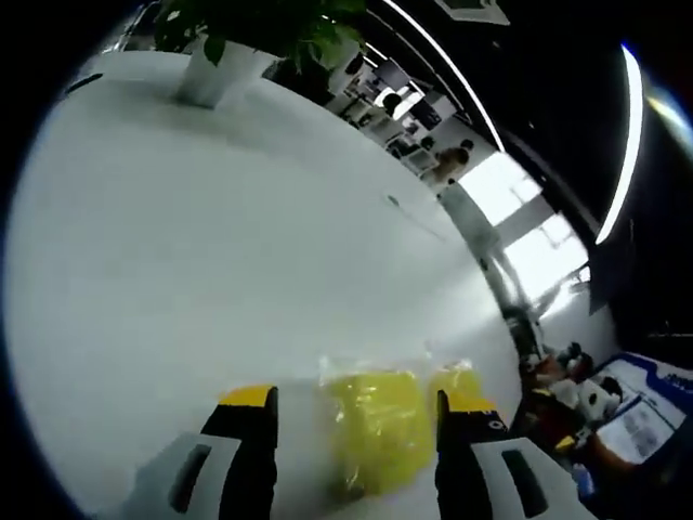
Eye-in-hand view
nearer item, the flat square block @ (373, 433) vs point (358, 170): the flat square block @ (373, 433)
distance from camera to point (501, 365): 20 inches
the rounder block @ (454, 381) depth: 9 inches
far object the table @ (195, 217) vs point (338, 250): point (338, 250)
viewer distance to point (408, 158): 110 inches
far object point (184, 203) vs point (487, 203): point (487, 203)
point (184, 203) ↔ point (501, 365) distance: 28 inches
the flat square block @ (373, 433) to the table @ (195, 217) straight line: 8 inches
